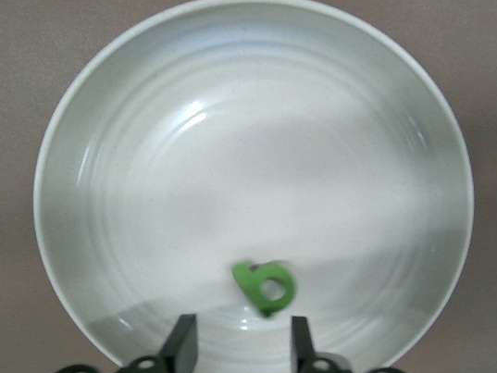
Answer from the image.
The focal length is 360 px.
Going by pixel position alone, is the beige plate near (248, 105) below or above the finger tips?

above

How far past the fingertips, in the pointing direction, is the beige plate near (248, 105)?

~0.013m

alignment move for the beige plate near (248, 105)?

0.002m right and 0.106m up

